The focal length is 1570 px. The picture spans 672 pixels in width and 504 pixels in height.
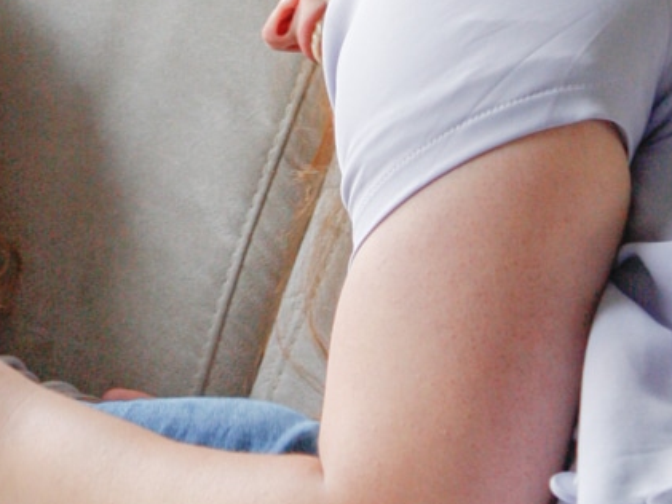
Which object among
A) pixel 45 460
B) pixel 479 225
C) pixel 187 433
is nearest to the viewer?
pixel 479 225

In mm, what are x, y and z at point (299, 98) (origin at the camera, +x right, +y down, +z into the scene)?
(-29, -121, 1232)

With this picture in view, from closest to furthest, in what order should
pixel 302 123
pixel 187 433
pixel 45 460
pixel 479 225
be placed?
pixel 479 225
pixel 45 460
pixel 187 433
pixel 302 123

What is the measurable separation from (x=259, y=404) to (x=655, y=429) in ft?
1.37

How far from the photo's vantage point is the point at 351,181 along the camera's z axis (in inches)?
29.9

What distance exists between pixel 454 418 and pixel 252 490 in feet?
0.37

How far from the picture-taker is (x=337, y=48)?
0.81 m

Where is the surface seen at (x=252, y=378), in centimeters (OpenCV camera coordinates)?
(-7, 10, 126)

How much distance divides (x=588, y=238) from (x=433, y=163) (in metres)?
0.08

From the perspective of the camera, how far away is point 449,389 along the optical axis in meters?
0.69

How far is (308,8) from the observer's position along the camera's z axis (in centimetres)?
104

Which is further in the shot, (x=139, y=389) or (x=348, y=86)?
(x=139, y=389)

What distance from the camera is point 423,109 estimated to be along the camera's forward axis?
2.37 ft

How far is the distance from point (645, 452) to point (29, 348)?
0.75 meters

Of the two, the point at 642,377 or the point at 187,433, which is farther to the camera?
the point at 187,433

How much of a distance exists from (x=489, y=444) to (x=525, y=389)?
0.03 m

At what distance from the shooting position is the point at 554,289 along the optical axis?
721 millimetres

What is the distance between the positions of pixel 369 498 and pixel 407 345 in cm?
7

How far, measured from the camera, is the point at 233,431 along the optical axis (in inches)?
40.9

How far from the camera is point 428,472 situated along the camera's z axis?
27.3 inches

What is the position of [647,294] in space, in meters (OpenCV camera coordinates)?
(0.15, 0.02, 0.77)

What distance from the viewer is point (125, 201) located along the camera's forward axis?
1275mm
